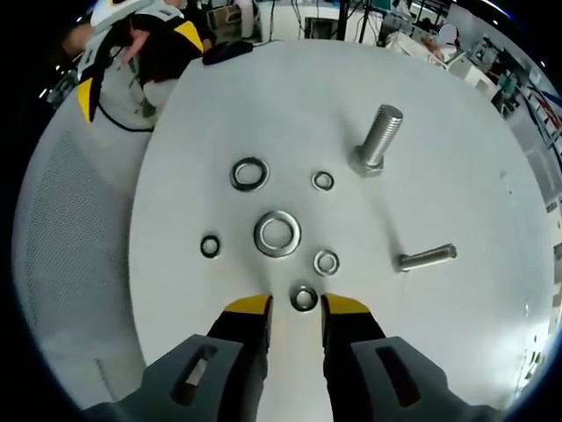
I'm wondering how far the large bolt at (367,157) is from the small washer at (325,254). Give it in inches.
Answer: 3.4 inches
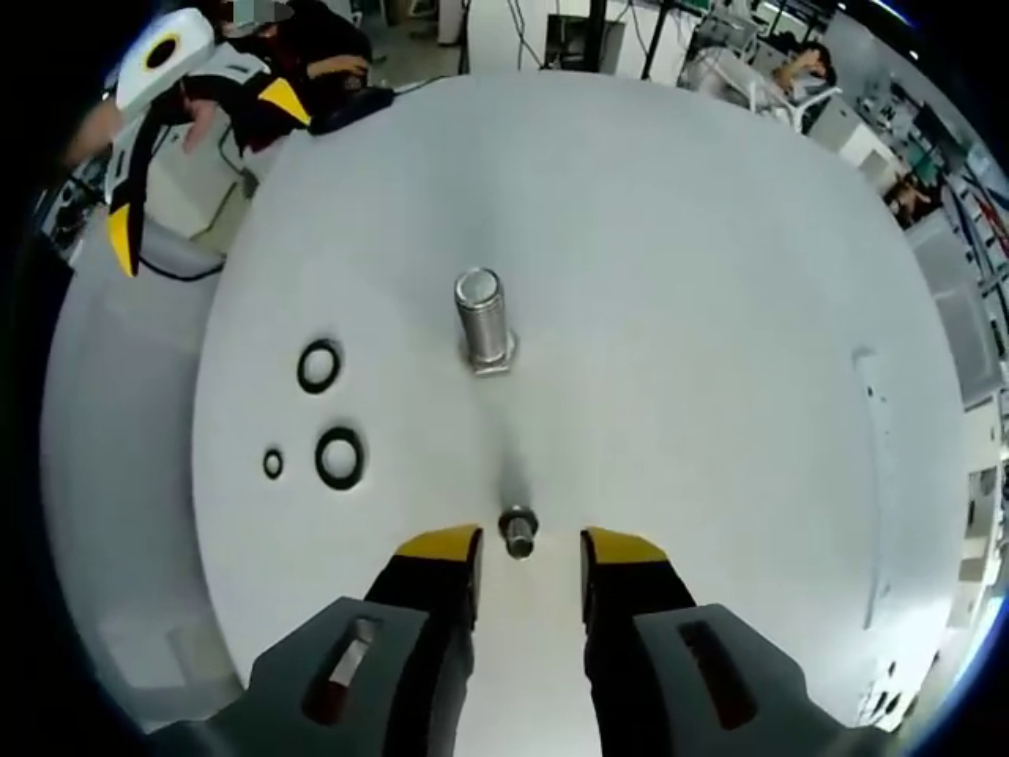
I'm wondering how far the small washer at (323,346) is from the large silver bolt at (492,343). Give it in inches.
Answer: 4.5 inches
